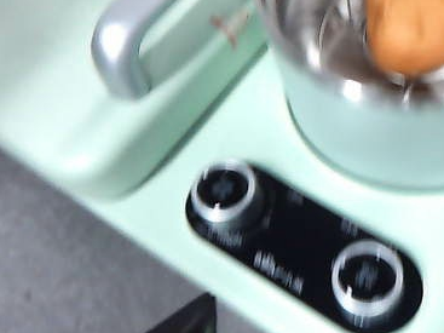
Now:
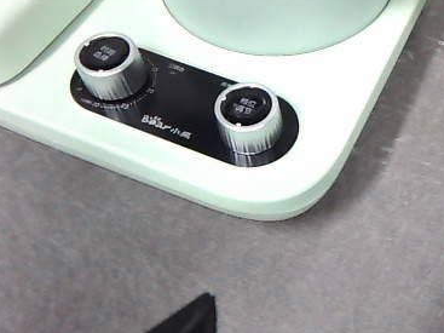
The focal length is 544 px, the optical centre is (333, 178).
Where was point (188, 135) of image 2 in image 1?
[301, 282]
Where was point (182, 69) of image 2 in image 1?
[300, 202]
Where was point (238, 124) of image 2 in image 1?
[356, 295]
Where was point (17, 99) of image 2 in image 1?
[132, 218]
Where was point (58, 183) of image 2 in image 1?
[167, 281]
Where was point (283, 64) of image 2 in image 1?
[412, 203]
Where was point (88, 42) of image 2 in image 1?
[207, 174]
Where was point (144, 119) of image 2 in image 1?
[257, 256]
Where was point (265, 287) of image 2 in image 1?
out of view
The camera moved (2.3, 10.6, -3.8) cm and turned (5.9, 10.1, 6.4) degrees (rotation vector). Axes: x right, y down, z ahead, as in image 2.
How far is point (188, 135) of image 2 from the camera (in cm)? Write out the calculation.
Same point in image 1: (301, 282)
Lens distortion: small
Without the rotation = (301, 282) rotated by (-5.9, -10.1, -6.4) degrees = (217, 354)
Parallax in y = 354 - 135 = 219 px
Pixels from centre = 354 - 178 = 176 px
Depth = (focal length * move down - pixels from centre * move ahead) / parallax = (544 * 10.6 - 176 * (-3.8)) / 219 = (5766.4 - (-668.8)) / 219 = 6435.2 / 219 = 29.4 cm
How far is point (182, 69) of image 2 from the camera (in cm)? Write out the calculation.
Same point in image 1: (300, 202)
Lens distortion: small
Without the rotation = (300, 202) rotated by (-5.9, -10.1, -6.4) degrees = (207, 269)
Parallax in y = 269 - 69 = 200 px
Pixels from centre = 269 - 178 = 91 px
Depth = (focal length * move down - pixels from centre * move ahead) / parallax = (544 * 10.6 - 91 * (-3.8)) / 200 = (5766.4 - (-345.8)) / 200 = 6112.2 / 200 = 30.6 cm
